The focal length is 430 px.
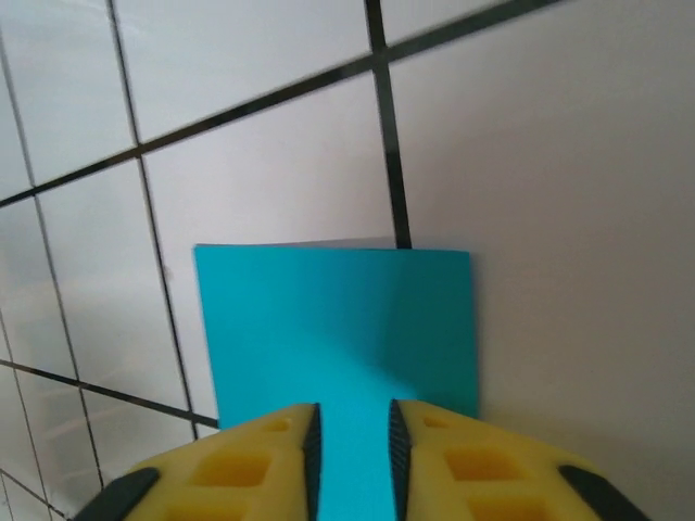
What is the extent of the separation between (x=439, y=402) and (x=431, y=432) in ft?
0.085

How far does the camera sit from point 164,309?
15.9cm

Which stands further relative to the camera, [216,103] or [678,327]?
[216,103]

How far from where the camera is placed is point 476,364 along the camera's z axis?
0.092 metres

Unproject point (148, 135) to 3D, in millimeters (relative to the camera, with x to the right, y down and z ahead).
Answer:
(-68, -44, 145)

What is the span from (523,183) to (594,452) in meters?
0.053

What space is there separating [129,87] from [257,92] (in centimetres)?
6.3

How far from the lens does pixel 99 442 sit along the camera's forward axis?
0.722 feet

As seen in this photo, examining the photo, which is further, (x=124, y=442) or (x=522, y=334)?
(x=124, y=442)

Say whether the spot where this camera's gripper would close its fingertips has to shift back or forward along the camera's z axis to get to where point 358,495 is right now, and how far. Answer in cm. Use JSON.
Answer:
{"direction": "forward", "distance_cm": 2.6}

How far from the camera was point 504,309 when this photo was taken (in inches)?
3.38

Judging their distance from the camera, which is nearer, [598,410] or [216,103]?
[598,410]

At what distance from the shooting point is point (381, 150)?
0.312 ft

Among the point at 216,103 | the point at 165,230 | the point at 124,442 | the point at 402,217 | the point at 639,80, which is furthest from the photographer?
the point at 124,442

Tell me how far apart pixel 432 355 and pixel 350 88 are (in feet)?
0.207

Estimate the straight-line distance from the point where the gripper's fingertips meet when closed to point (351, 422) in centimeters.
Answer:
2.4

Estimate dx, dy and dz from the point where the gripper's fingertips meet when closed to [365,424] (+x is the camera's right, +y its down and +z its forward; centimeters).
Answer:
(0.3, 0.8, 2.0)

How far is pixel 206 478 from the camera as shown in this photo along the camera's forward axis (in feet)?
0.227

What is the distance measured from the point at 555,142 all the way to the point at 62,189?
0.201 meters

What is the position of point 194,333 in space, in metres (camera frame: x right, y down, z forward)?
(-0.054, 0.024, 0.150)

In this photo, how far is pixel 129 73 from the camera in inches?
5.69

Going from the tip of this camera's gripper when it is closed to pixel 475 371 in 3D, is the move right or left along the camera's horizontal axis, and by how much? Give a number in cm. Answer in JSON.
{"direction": "right", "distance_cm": 2.5}

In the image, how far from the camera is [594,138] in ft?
0.235

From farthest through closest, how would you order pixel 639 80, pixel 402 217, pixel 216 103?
1. pixel 216 103
2. pixel 402 217
3. pixel 639 80

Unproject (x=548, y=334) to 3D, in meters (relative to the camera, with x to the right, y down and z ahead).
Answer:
(0.039, 0.013, 0.082)

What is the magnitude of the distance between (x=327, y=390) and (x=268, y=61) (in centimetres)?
8.8

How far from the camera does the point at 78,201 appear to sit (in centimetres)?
18.4
